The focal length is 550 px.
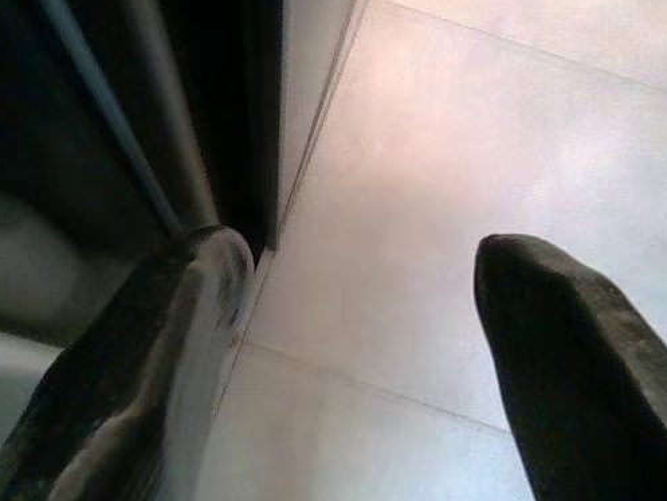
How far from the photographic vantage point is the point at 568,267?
8.1cm

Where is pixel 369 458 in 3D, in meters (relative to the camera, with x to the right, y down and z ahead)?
(0.045, 0.258, 0.695)

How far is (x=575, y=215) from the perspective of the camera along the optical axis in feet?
2.695

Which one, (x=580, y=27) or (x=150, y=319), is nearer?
(x=150, y=319)

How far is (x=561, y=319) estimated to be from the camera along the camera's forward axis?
74 millimetres

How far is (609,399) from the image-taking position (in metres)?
0.065

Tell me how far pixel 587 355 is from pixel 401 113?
2.639ft

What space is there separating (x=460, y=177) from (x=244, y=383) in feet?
1.416

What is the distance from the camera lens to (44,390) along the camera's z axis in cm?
6.2

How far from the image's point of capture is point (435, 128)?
33.01 inches

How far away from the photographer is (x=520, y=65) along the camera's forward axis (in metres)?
0.865

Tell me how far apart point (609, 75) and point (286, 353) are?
2.218ft

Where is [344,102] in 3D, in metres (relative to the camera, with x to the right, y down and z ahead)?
(0.016, -0.229, 0.831)

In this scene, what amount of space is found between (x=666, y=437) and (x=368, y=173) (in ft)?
2.518

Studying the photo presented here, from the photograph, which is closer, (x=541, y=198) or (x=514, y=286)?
(x=514, y=286)

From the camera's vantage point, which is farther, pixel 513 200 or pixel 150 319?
pixel 513 200

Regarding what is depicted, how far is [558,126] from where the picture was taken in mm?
850

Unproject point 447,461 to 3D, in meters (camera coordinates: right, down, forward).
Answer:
(0.142, 0.263, 0.701)

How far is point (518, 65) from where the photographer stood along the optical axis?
2.837 ft

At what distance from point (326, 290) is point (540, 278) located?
0.673 m

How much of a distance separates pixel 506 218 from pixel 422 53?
0.965ft
